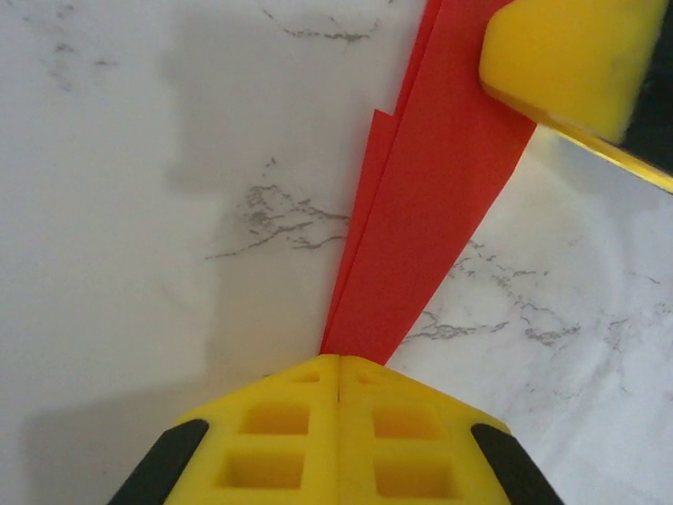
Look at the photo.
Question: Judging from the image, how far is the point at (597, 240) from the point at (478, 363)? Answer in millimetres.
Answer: 64 mm.

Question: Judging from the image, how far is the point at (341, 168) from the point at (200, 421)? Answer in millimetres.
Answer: 55 mm.

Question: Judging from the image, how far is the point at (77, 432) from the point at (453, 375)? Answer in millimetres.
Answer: 90 mm.

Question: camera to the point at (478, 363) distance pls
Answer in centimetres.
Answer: 12.0 cm.

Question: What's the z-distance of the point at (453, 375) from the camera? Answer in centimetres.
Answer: 11.5 cm.

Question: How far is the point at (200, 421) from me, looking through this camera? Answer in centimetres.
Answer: 6.3 cm.

